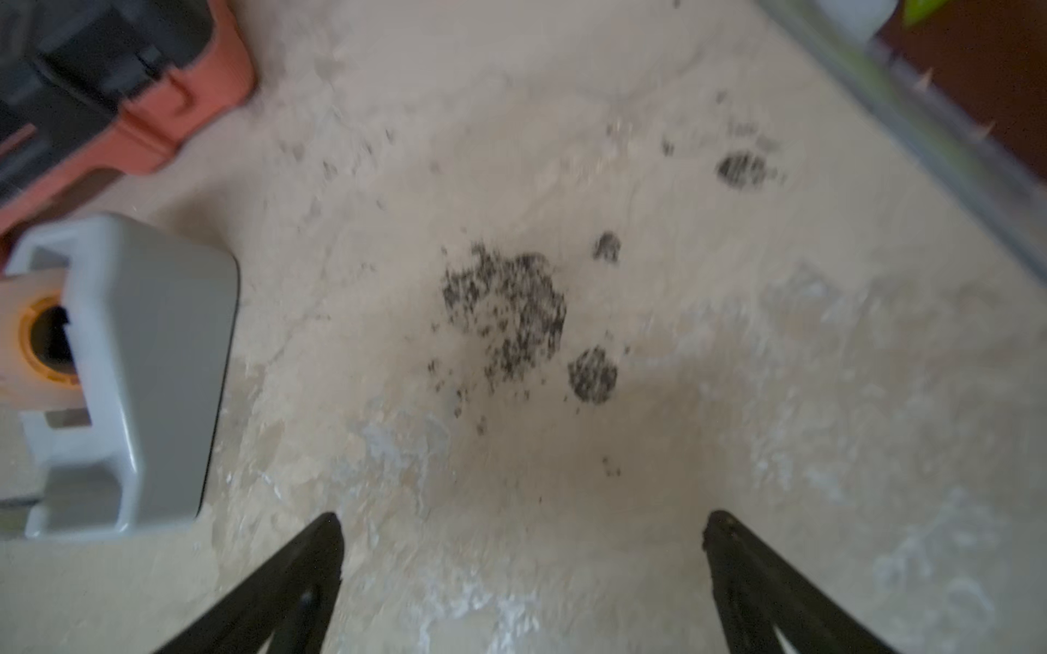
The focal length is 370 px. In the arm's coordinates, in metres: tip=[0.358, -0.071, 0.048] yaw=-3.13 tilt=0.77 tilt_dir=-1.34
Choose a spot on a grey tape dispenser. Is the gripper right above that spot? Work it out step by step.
Grey tape dispenser: pixel (125, 374)
Going straight down, the gripper lands at: (543, 509)
Error right in the image ≈ -0.149 m
Error up in the image ≈ 0.043 m
Image right, in the arm's axes = (cos(yaw), sin(yaw)) = (cos(-3.13), sin(-3.13)) = (-1.000, -0.012)
Image up, in the arm's axes = (-sin(yaw), cos(yaw)) = (0.012, -1.000)
Move = error right × image right + error up × image up = -0.149 × (-1.000, -0.012) + 0.043 × (0.012, -1.000) = (0.150, -0.041) m
Target = tip + move = (0.358, -0.071) + (0.150, -0.041) = (0.508, -0.112) m
Length of the move = √(0.150² + (-0.041)²) = 0.156 m
Lined up (within 0.02 m)? 0.156 ≥ 0.02, so no
